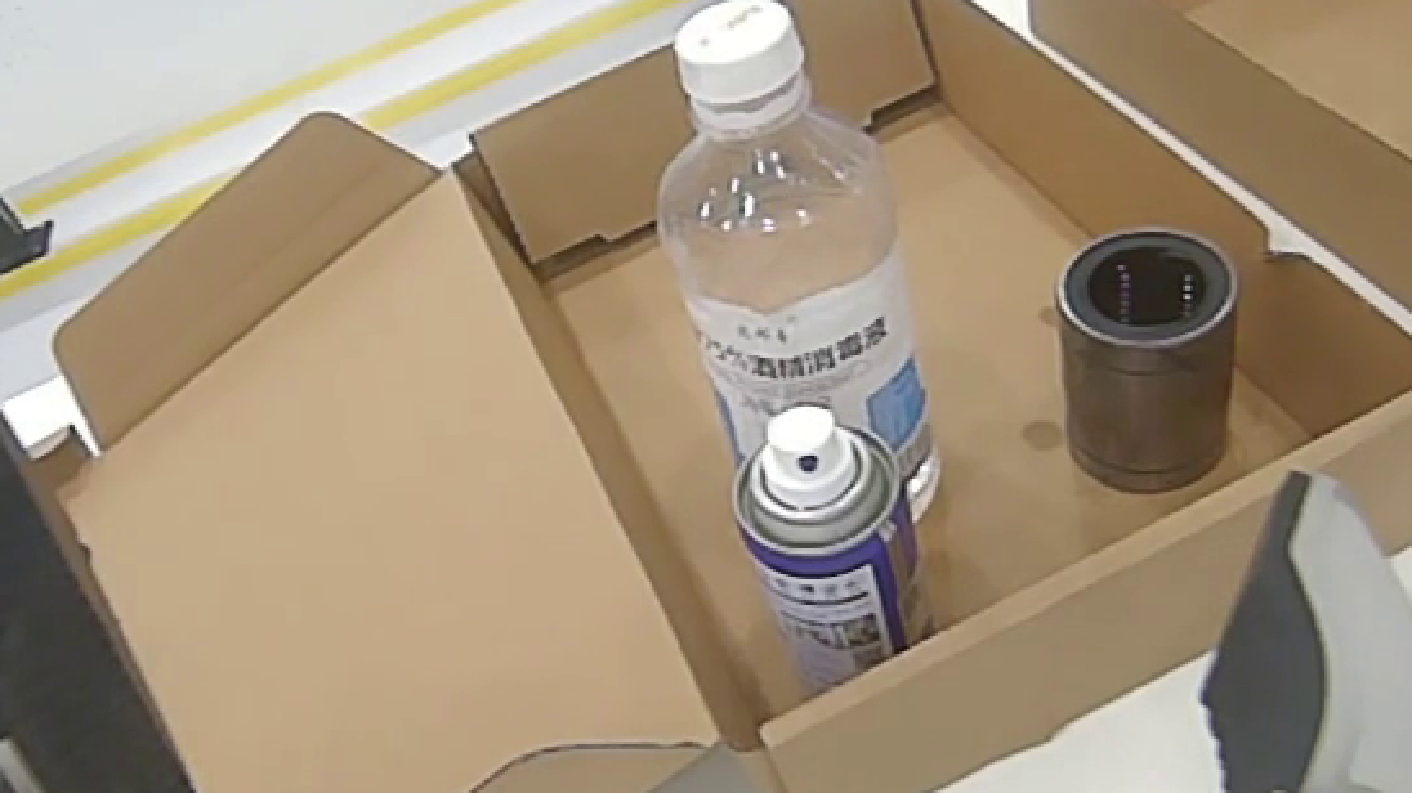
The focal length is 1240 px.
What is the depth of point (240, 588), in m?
0.433
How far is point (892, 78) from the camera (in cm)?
55.2
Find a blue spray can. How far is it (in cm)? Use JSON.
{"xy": [828, 547], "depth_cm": 30.4}
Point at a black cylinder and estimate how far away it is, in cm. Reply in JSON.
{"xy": [1145, 356], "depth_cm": 35.2}
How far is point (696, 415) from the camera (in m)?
0.473
